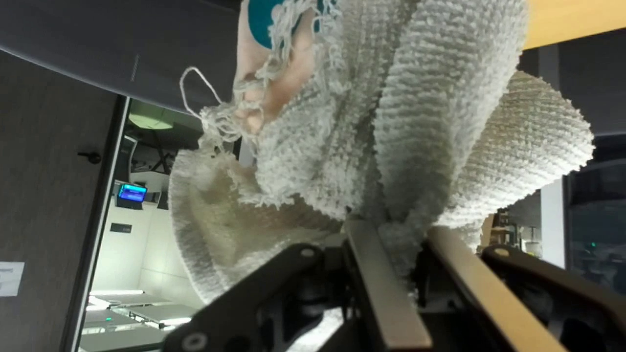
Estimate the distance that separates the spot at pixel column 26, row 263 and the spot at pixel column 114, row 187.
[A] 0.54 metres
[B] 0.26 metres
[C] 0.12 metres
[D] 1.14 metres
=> [D]
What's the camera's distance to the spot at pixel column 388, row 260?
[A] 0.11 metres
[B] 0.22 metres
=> [A]
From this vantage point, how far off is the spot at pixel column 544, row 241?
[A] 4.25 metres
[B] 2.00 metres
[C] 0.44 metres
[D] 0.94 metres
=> [B]
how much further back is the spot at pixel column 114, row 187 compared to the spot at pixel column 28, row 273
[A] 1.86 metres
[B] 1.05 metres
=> [B]
